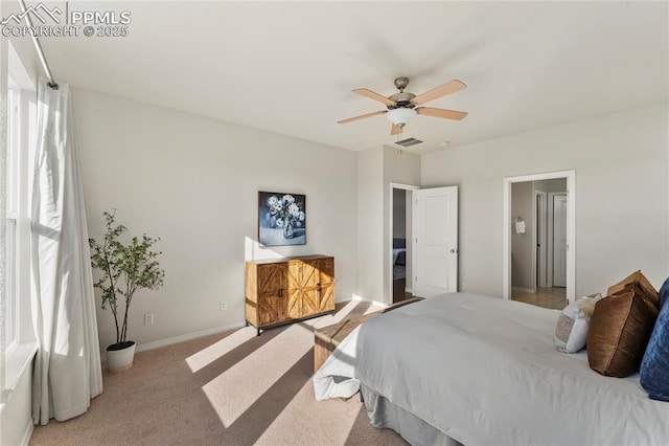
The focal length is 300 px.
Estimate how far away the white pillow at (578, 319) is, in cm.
172.9
